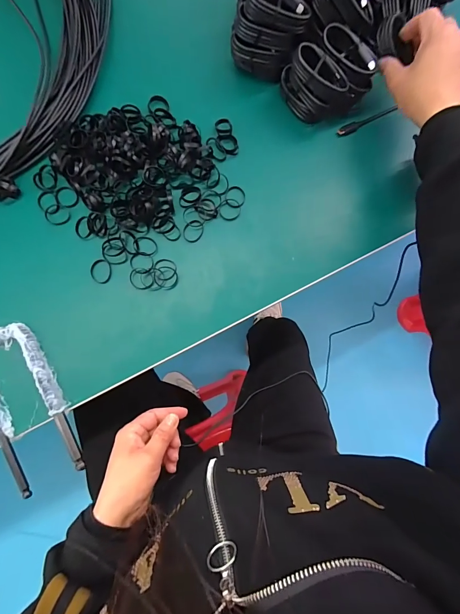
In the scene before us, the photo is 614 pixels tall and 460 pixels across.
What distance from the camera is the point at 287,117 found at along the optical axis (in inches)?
16.68

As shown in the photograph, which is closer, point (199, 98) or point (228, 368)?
point (199, 98)

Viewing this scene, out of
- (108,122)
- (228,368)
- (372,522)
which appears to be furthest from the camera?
(228,368)

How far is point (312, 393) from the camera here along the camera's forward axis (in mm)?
571

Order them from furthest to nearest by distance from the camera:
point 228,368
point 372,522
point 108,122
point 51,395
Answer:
point 228,368, point 108,122, point 51,395, point 372,522

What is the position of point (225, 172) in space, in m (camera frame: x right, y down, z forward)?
(-0.005, -0.170, 0.405)

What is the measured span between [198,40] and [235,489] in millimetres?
540

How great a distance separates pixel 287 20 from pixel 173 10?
0.182m

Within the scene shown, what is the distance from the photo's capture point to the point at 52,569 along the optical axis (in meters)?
0.299

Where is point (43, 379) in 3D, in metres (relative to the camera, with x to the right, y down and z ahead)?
(-0.205, 0.079, 0.351)

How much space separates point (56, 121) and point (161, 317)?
10.68 inches

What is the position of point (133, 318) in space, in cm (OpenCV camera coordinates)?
(-11.5, 1.4, 38.0)

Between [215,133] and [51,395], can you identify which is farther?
[215,133]

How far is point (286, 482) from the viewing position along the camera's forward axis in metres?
0.268

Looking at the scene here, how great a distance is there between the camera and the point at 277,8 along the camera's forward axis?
13.62 inches

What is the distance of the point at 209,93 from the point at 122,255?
24.8cm

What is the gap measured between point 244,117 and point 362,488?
1.430 ft

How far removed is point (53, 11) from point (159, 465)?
0.597m

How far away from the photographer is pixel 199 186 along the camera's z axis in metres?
0.399

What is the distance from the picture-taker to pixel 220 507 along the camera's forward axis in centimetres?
25.9

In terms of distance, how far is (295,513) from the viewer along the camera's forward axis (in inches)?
9.17

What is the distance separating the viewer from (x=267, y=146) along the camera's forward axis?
0.417 metres

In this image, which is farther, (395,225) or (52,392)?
(395,225)
